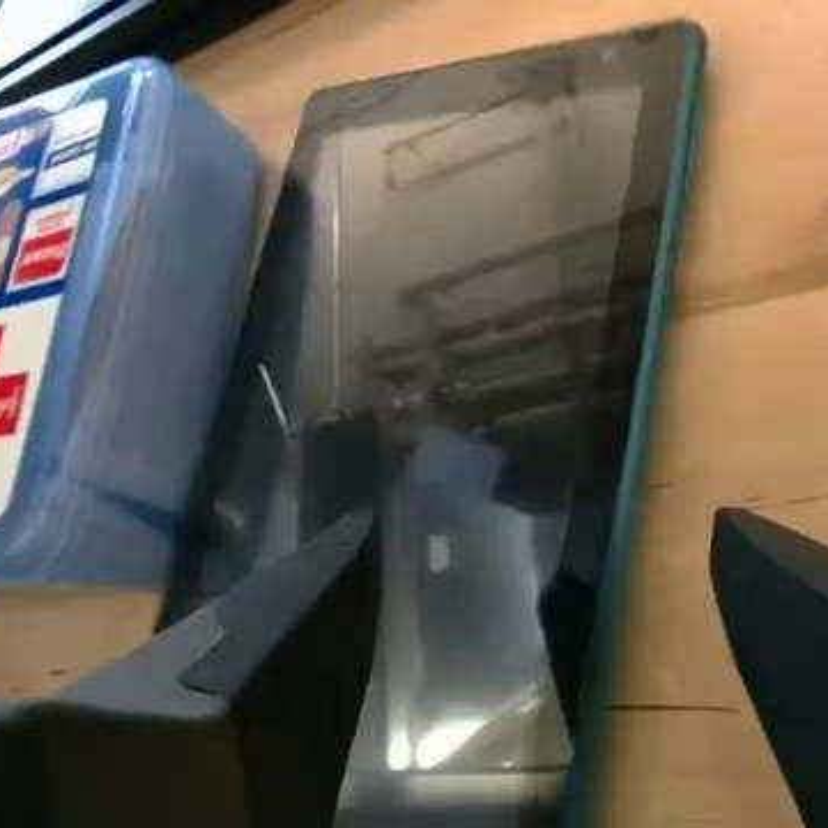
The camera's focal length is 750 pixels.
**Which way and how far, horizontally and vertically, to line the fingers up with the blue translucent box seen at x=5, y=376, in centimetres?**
Left 11.8 cm; up 0.6 cm.

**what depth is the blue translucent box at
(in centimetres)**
Approx. 16.7 cm.

